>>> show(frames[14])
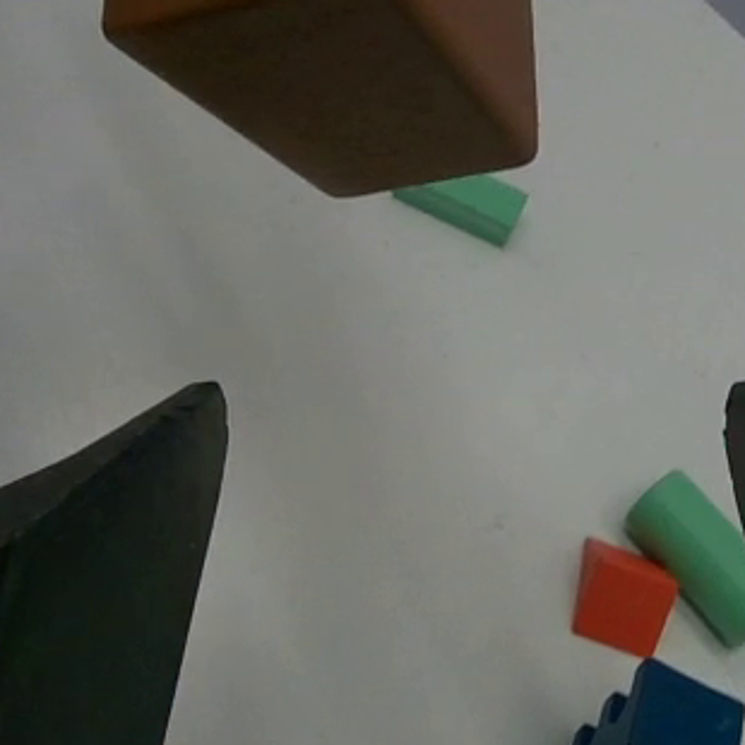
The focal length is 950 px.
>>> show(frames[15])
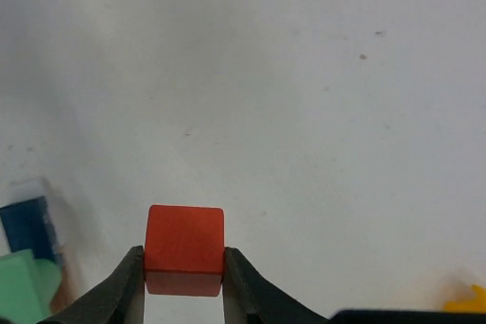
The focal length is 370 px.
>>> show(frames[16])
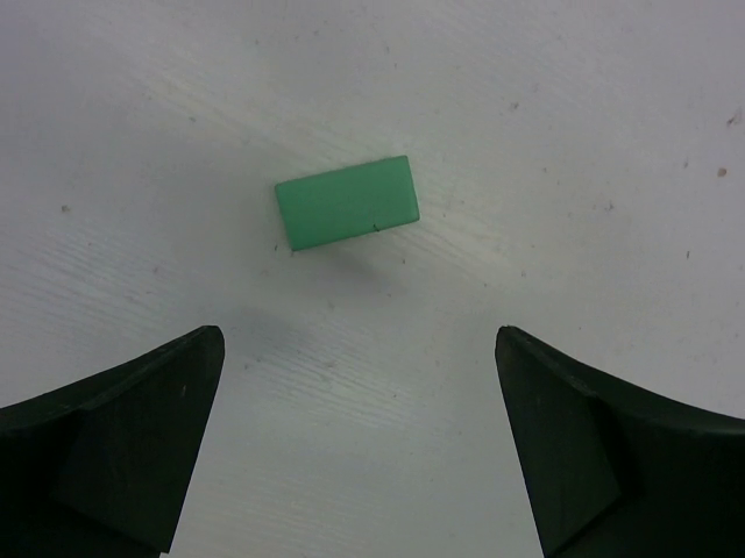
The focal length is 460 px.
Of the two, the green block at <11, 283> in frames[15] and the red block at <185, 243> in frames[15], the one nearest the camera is the red block.
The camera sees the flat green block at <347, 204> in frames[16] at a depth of 8 in.
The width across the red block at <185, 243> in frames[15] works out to 1 in.
